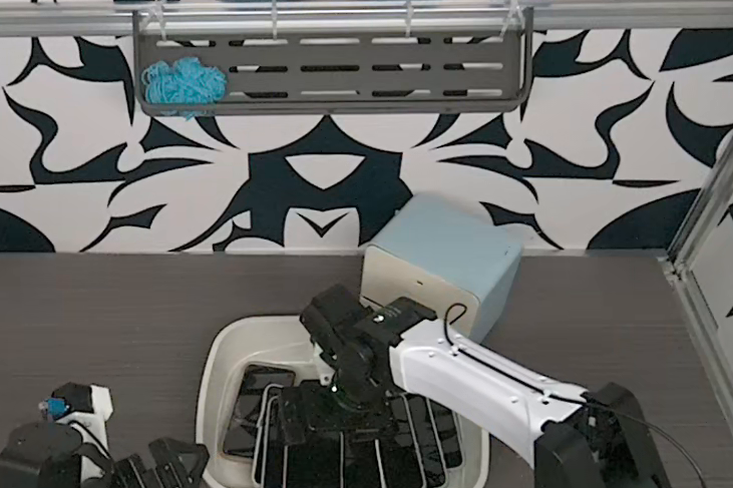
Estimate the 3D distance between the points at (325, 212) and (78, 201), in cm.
38.6
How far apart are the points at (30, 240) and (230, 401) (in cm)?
46.5
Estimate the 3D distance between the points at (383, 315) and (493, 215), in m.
0.566
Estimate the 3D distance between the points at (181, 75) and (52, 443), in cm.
52.4
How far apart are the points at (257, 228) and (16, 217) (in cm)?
38.3
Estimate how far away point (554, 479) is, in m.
0.556
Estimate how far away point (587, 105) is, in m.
1.058
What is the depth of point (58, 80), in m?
1.023
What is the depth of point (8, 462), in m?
0.559
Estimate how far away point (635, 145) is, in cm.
111.7
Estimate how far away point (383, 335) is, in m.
0.714
